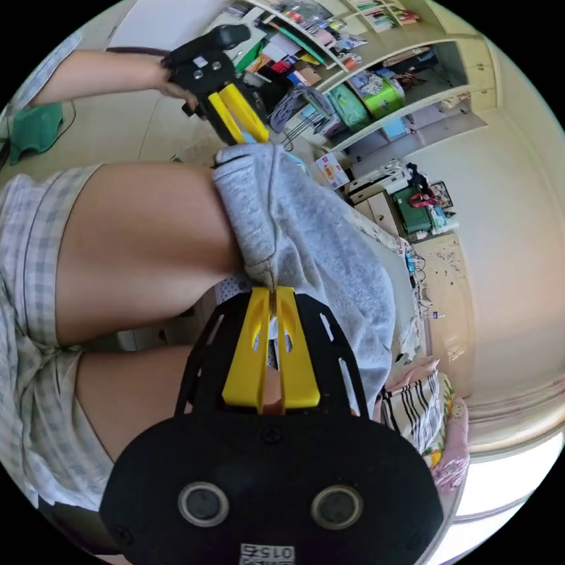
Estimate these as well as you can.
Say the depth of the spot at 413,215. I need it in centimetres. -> 210.4 cm.
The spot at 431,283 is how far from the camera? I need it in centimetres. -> 223.7 cm.
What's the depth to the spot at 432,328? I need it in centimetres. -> 221.8 cm.
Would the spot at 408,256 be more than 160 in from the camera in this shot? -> No.
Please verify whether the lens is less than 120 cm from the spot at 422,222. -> No.
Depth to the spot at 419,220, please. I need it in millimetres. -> 2057 mm.
